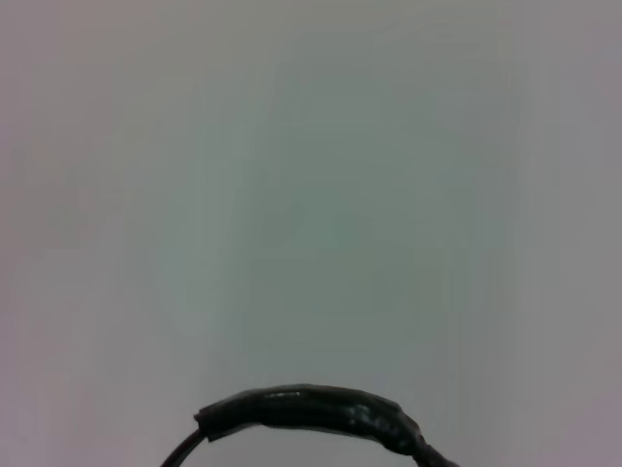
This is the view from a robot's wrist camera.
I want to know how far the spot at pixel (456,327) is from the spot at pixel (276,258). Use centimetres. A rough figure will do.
16 cm
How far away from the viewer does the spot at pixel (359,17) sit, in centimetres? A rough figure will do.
48 cm
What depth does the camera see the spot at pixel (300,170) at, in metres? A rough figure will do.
0.50 m
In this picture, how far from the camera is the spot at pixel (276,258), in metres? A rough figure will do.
0.50 m
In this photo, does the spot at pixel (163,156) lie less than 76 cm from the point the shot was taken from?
Yep
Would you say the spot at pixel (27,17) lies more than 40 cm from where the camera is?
Yep
